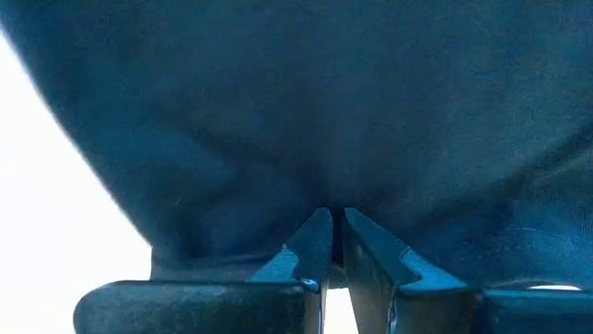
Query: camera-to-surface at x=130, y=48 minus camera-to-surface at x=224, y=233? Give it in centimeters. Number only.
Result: -2.9
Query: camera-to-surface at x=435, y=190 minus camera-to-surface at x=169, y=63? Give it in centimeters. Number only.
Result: 2.4
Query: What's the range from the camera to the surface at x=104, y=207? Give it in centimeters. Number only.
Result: 10.5
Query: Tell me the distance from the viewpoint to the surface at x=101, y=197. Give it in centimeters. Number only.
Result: 10.3
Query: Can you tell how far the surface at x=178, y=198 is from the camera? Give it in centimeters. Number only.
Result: 11.0
